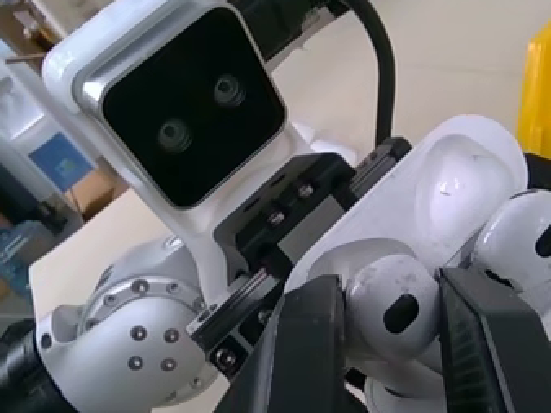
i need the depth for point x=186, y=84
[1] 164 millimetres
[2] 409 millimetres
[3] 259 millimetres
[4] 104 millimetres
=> 1
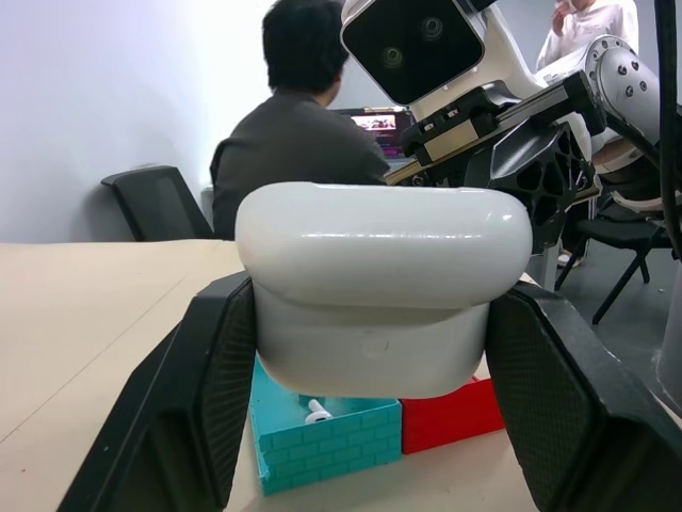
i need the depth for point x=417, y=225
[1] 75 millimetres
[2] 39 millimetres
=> 1
